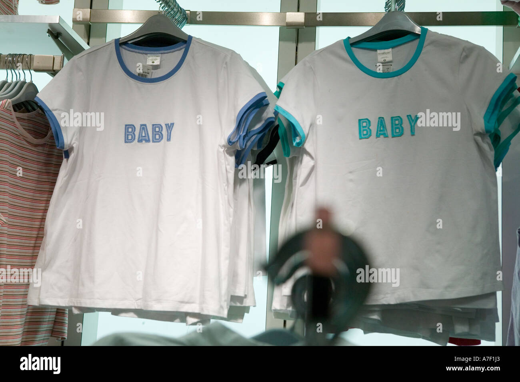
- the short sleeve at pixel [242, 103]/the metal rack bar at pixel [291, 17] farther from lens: The metal rack bar
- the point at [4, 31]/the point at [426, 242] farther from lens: The point at [4, 31]
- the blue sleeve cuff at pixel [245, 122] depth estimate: 1.69 m
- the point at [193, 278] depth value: 1.63 m
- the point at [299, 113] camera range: 1.70 m
